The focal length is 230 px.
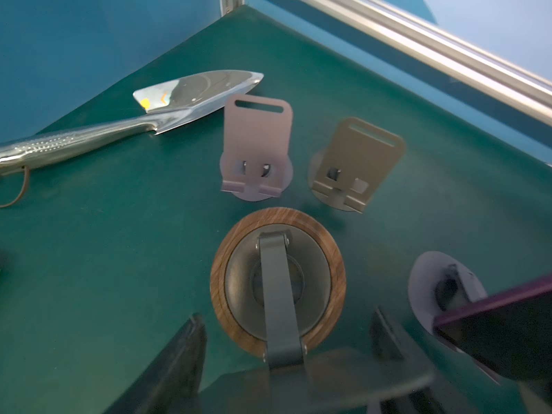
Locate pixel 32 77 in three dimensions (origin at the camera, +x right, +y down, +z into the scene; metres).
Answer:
(-0.265, -0.133, 0.250)

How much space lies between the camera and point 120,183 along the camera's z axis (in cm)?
25.0

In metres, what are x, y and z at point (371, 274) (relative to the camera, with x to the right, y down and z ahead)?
(0.097, 0.063, 0.238)

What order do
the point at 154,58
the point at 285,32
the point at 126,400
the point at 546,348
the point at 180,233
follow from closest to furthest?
the point at 126,400 → the point at 546,348 → the point at 180,233 → the point at 154,58 → the point at 285,32

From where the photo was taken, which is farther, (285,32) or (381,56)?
(285,32)

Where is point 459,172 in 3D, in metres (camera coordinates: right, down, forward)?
(0.247, -0.044, 0.304)

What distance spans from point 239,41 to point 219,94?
15.0 cm

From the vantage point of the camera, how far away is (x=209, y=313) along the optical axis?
211 mm

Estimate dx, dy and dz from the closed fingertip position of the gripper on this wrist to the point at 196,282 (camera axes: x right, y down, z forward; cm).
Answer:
(-7.4, 2.0, 12.2)

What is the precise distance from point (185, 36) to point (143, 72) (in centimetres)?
10.6

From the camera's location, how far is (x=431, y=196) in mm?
283

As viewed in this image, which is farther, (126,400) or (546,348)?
(546,348)

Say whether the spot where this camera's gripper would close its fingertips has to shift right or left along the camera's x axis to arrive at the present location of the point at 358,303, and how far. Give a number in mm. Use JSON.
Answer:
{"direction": "right", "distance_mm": 78}

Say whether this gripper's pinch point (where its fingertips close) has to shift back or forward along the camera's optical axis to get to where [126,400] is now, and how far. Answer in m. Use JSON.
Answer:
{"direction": "back", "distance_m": 0.037}

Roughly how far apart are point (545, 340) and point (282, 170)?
211 mm

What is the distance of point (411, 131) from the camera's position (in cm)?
32.5

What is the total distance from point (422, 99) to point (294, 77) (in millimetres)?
208

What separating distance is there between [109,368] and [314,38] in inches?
19.13

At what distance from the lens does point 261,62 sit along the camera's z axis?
13.86 inches

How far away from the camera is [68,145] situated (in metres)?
0.235

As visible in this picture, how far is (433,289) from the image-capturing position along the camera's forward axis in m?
0.235

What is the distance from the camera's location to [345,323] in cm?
21.8

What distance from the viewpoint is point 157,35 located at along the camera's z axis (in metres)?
0.333

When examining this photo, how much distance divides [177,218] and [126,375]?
122mm

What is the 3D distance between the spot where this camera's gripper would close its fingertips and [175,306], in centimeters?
14.8

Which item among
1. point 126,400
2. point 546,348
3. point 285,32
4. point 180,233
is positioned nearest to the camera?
point 126,400

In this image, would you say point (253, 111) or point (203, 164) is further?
point (203, 164)
